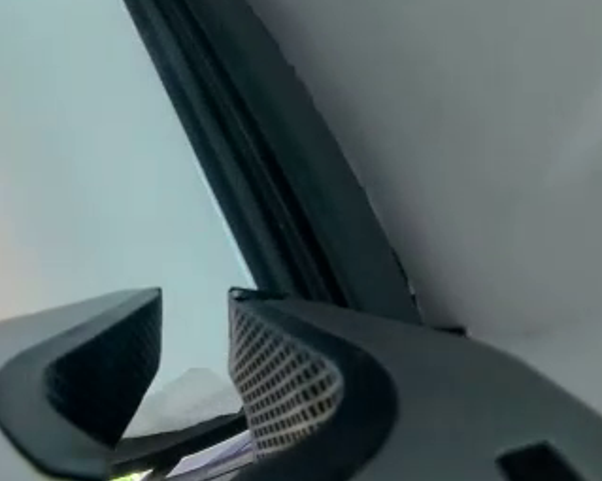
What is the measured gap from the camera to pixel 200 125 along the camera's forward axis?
18.8cm

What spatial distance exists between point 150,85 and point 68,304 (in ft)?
0.840

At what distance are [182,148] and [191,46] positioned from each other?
0.396 ft

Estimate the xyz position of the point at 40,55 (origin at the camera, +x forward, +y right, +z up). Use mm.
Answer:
(191, -301, 208)

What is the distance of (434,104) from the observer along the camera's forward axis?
9.04 inches

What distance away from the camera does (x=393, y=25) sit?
21.0cm

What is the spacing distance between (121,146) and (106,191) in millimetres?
53

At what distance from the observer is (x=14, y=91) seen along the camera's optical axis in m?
0.180

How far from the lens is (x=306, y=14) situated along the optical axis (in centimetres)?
24.0

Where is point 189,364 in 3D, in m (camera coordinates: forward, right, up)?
(0.272, -0.100, -0.128)

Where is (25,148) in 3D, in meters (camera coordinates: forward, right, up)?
(0.194, -0.283, 0.080)

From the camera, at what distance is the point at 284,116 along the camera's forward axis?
20.5cm

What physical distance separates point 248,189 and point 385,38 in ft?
0.596

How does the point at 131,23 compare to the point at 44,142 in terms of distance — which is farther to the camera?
the point at 131,23

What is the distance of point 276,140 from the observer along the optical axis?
20.5 cm

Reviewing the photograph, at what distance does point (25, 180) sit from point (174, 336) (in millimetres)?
225

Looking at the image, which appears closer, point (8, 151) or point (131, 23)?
point (8, 151)

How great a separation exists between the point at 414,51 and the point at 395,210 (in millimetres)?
148

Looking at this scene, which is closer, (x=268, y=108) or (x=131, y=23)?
(x=268, y=108)

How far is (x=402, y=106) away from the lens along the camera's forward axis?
0.805 feet

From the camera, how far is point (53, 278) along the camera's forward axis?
0.213 m
